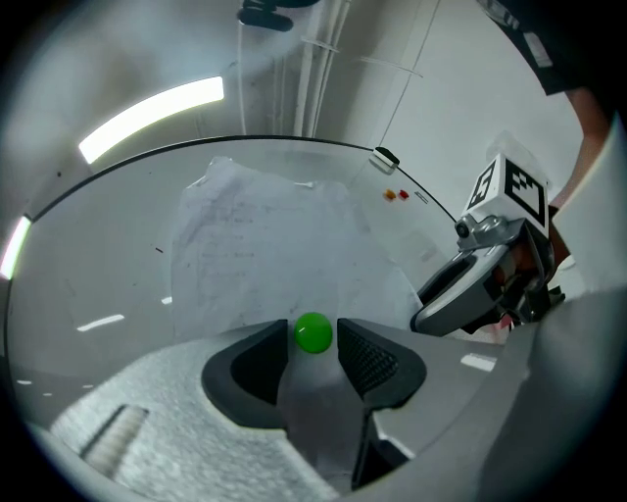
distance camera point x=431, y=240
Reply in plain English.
Around 27.5 centimetres.

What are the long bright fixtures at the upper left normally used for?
Lighting a room.

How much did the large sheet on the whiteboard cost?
Can't tell from the photo.

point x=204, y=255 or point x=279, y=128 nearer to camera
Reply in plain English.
The closer one is point x=204, y=255.

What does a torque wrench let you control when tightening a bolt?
How much turning force is applied.

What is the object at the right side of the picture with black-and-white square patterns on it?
It is a hand-held gripper device with a marker cube attached.

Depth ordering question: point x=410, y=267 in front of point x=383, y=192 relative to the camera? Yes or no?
yes

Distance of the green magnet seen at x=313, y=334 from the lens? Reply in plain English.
About 10.6 centimetres.

